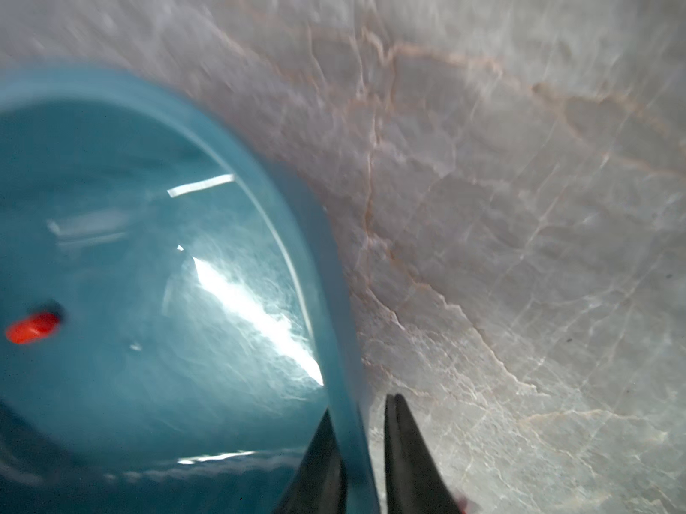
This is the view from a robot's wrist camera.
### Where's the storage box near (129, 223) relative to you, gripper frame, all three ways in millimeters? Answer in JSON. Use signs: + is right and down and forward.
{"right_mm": -102, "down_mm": -42, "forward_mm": 53}

